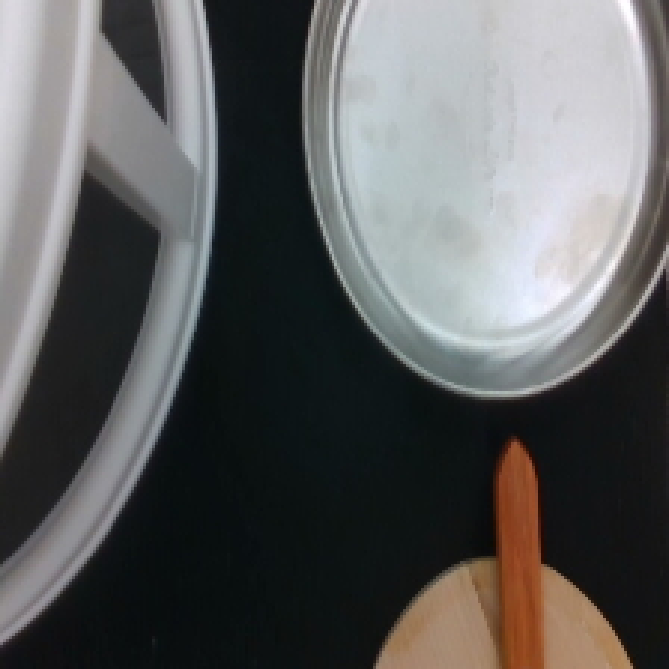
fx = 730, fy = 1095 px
So how far away from us is the disc at x=449, y=628 in this picture? Measure in inches. No need to be exact. Just the number. Answer: 12
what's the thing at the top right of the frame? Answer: a shallow round metal pan
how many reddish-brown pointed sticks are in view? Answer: There is one.
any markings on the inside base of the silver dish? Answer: faint smudges and stains
